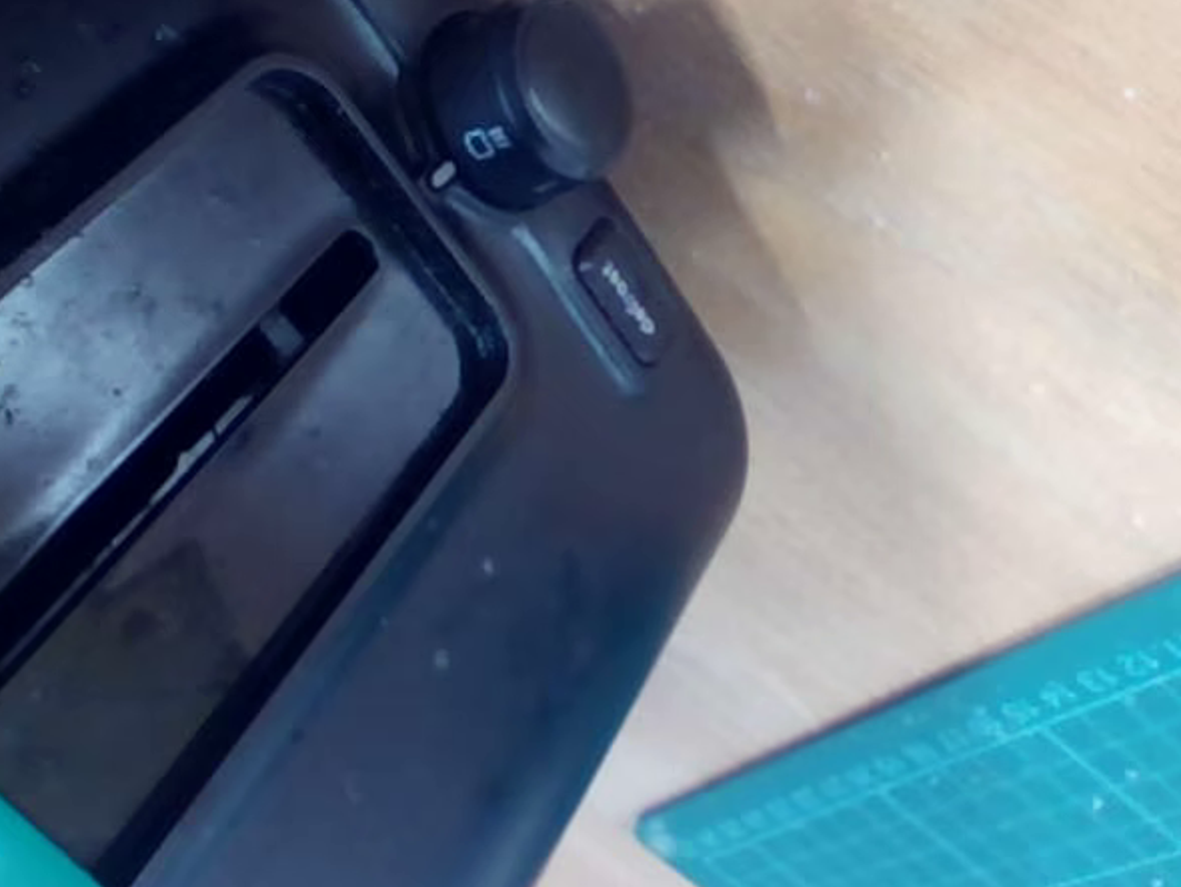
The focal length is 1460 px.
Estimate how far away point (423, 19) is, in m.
0.27
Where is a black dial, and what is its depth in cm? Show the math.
Position in the image: (523, 69)
Opposite edges: (436, 133), (622, 64)
Size in the image = √((622 − 436)² + (133 − 64)²) = 198 px
Actual size ≈ 3.8 cm
Distance = focal length × actual size / size in the image = 1460 × 3.8 / 198 = 28.0 cm
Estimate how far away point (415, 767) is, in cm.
24.1
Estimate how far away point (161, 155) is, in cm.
22.4
